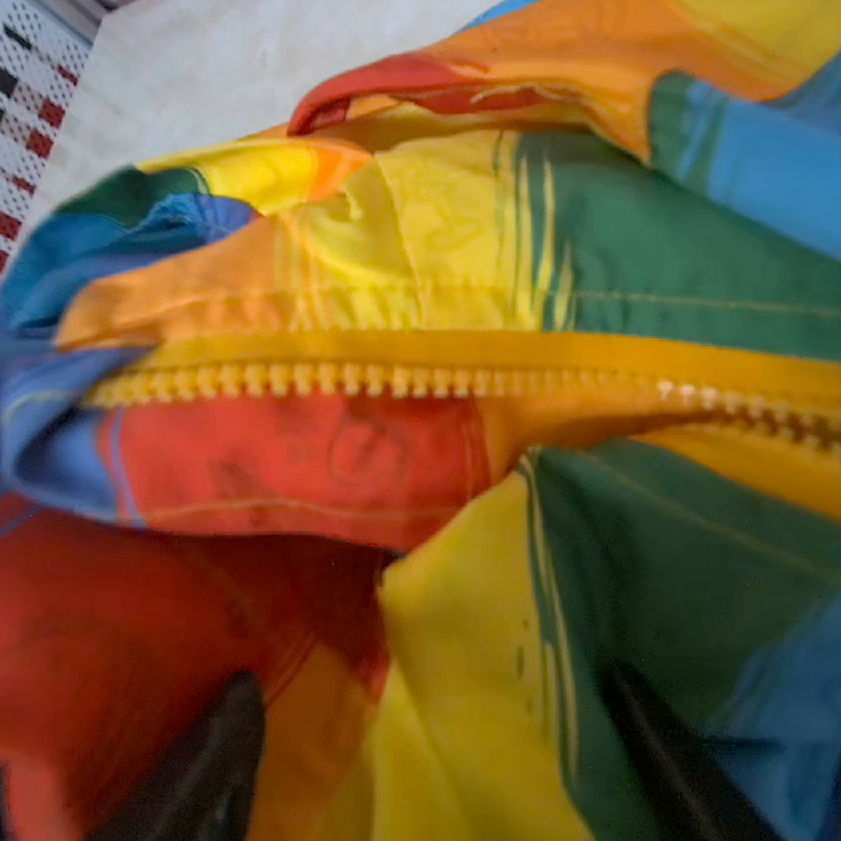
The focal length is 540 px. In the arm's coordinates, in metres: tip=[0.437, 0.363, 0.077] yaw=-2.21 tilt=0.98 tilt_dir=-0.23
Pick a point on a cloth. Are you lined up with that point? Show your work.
Cloth: pixel (681, 233)
Spot straight below the gripper: (543, 680)
Gap right in the picture: about 0.054 m
Gap up in the picture: about 0.065 m
Picture right, in the arm's axes = (cos(yaw), sin(yaw)) = (cos(-2.21), sin(-2.21)) = (-0.597, -0.803)
Picture up, in the arm's axes = (-sin(yaw), cos(yaw)) = (0.803, -0.597)
Move = gap right * picture right + gap up * picture up = 0.054 * (-0.597, -0.803) + 0.065 * (0.803, -0.597) = (0.020, -0.082) m
Goal = tip + move = (0.437, 0.363) + (0.020, -0.082) = (0.457, 0.281) m
Length of the move = sqrt(0.020^2 + (-0.082)^2) = 0.084 m
Lined up (within 0.02 m)? 0.084 >= 0.02, so no
